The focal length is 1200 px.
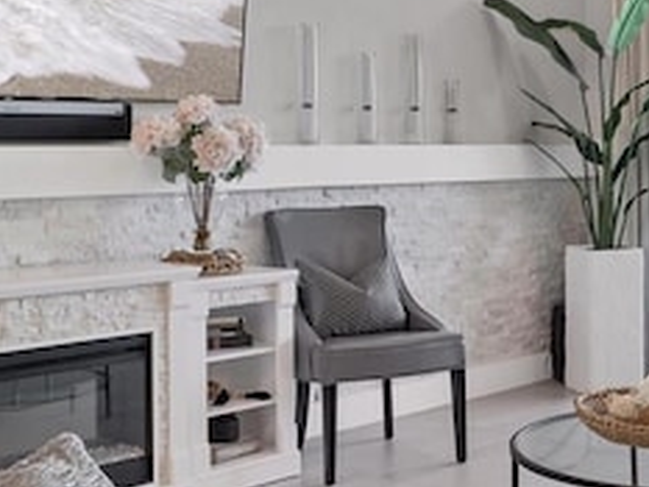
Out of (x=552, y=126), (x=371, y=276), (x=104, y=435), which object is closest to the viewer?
(x=104, y=435)

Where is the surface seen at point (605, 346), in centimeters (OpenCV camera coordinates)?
(139, 51, 585)

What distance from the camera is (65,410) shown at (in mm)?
4135

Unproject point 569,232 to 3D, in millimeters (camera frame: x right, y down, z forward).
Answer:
(1341, -59, 6472)

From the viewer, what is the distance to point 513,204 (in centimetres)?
614

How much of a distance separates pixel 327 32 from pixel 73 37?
1.26 m

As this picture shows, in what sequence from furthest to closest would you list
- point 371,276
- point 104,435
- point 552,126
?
1. point 552,126
2. point 371,276
3. point 104,435

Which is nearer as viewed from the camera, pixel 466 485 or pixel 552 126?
pixel 466 485

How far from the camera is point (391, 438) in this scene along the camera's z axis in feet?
16.7

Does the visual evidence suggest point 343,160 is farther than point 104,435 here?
Yes

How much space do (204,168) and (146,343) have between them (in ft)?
2.17

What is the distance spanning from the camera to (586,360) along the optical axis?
5871 millimetres

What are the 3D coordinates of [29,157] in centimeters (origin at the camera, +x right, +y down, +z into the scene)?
(-100, -30, 430)

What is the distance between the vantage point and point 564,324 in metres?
6.24

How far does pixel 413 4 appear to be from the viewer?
5.64 meters

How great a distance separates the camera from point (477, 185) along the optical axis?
19.5 ft

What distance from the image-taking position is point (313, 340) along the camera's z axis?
176 inches

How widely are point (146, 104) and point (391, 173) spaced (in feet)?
4.07

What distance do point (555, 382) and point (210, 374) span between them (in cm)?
219

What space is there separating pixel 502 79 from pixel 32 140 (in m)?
2.63

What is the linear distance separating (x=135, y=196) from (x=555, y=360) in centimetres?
263

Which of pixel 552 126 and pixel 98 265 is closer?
pixel 98 265

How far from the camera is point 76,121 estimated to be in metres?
4.48
